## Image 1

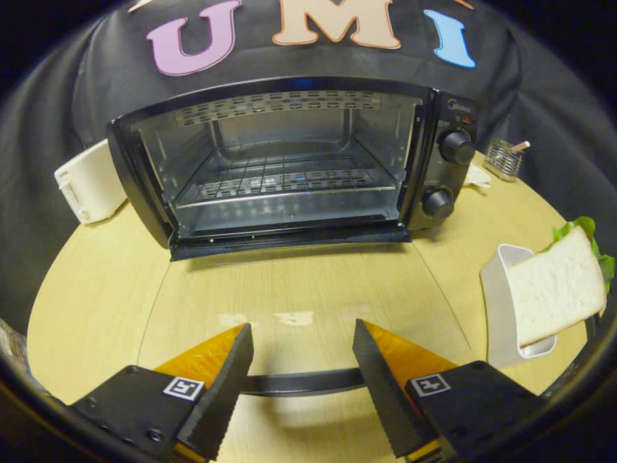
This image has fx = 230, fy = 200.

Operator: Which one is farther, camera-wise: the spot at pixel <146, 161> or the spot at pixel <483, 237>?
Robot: spot at pixel <483, 237>
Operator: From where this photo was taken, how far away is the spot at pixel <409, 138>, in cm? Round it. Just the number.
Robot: 18
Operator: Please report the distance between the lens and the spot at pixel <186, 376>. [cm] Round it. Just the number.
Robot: 7
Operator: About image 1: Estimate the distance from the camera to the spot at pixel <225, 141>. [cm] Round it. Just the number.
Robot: 35
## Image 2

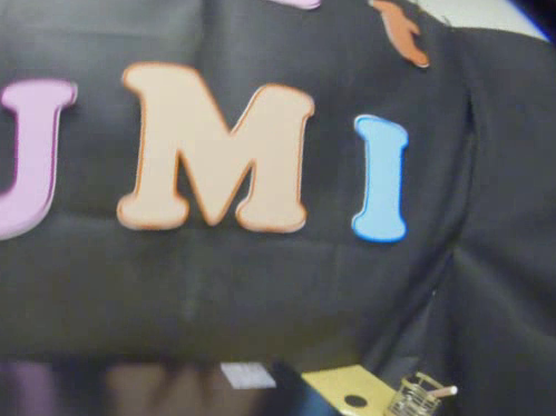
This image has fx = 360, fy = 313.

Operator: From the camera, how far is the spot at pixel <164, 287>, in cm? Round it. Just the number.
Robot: 57
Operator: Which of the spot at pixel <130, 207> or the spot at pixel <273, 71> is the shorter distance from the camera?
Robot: spot at pixel <130, 207>
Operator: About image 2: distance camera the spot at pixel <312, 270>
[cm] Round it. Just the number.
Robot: 71
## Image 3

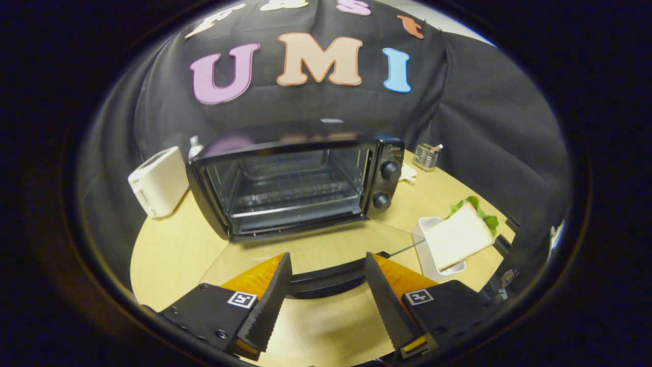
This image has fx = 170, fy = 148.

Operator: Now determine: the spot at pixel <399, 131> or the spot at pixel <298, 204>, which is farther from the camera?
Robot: spot at pixel <399, 131>
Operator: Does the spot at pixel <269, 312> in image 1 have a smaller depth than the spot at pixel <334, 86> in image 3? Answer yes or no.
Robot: yes
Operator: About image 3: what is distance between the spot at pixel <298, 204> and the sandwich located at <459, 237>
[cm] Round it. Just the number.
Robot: 30
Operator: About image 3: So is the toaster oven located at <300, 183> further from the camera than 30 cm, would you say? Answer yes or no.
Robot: yes
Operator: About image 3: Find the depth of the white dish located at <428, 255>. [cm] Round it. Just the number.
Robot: 22
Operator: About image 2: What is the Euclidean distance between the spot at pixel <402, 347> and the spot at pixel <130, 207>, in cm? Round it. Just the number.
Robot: 84
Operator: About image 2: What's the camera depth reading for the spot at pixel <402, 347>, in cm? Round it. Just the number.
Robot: 94
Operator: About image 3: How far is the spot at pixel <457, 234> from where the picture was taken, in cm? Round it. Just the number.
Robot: 21
